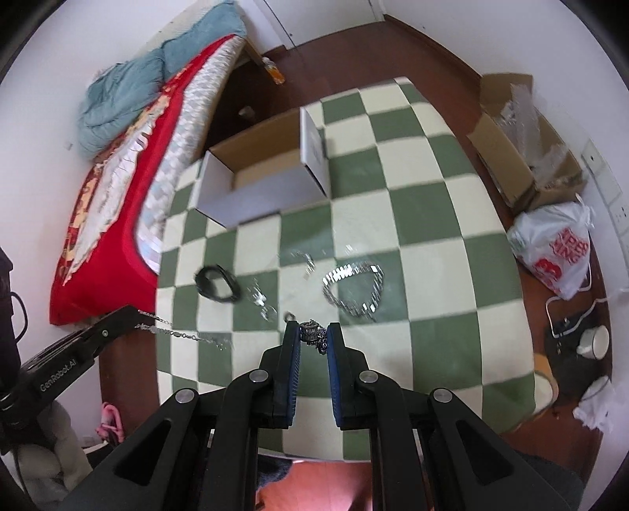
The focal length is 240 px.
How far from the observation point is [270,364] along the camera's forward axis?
0.082 meters

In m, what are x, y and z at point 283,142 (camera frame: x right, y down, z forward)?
(-0.047, -0.198, 0.350)

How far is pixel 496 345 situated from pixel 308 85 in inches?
59.82

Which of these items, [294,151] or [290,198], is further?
[294,151]

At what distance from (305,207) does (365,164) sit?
10.3 cm

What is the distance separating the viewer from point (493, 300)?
0.199 metres

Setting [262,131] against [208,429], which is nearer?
[208,429]

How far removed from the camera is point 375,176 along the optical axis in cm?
29.5

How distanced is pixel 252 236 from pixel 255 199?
61mm

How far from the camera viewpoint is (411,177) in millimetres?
274

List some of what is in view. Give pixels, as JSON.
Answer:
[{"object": "fine silver chain", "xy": [176, 334]}, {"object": "silver link bracelet", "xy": [354, 289]}]

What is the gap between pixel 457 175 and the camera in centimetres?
24.9

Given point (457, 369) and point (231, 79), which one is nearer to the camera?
point (457, 369)

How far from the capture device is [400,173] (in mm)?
281

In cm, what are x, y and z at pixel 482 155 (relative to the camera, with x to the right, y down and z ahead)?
(54.2, -35.7, 57.1)

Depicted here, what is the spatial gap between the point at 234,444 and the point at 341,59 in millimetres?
1799

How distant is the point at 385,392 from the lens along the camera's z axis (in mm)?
64

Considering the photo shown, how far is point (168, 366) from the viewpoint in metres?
0.347
